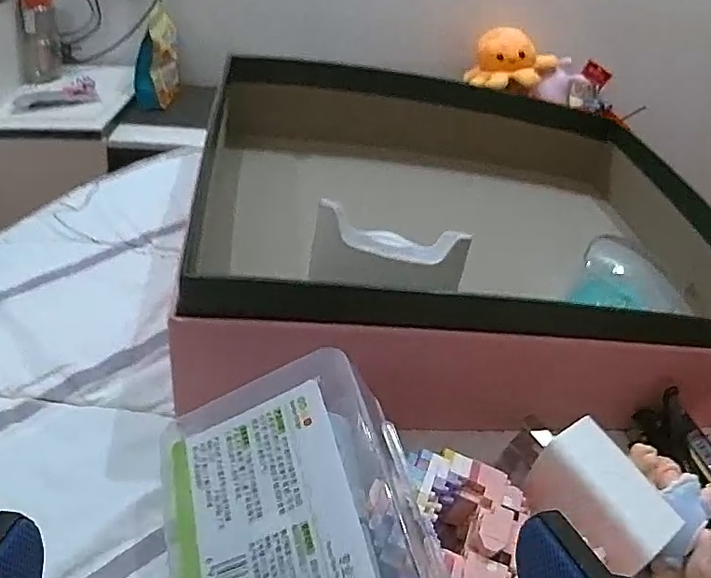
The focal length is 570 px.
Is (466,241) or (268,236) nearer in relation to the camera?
(466,241)

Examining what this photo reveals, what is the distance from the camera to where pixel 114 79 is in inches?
46.74

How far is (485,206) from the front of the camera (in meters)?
0.340

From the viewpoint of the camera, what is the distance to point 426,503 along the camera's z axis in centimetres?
15.1

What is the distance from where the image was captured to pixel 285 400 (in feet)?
0.462

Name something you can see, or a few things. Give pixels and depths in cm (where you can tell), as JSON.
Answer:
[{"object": "matt white block", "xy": [604, 482], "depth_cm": 15.2}, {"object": "clear plastic case", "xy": [289, 558]}]

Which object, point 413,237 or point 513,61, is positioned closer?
point 413,237

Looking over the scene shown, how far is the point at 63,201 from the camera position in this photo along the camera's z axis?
277 millimetres

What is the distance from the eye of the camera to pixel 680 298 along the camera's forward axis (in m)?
0.307

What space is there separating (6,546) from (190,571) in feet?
0.163

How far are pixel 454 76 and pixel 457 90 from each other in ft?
3.556

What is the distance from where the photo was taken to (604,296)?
0.253m

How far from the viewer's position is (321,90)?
0.349 meters

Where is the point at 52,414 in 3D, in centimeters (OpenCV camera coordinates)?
(-10.1, 4.1, 17.0)

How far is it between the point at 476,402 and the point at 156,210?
7.37 inches

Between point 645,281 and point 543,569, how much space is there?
0.859 feet

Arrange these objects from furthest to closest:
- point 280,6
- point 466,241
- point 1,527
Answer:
point 280,6, point 466,241, point 1,527

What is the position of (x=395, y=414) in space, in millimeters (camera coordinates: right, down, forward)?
(14, 42, 191)
